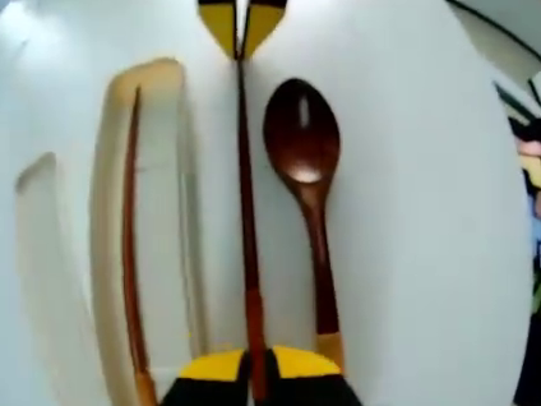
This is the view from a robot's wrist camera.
How far off is the white cutlery case @ (163, 75) from whoever took this picture? A rough figure will do. Say it as you would aloud. -> Fifteen centimetres.
From this vantage point, how far off is the dark wooden spoon @ (304, 151)? A rough figure will do. Say it as you would aloud. -> Thirteen centimetres.
How far does the camera sit from the long dark red chopstick @ (246, 210)? A rough figure will do. Say it as you would aloud. -> Thirteen centimetres.
How much is the distance from the dark wooden spoon @ (304, 151) to the white cutlery case @ (163, 75)? A rough figure will do. Say it as you would aloud. -> Ten centimetres.
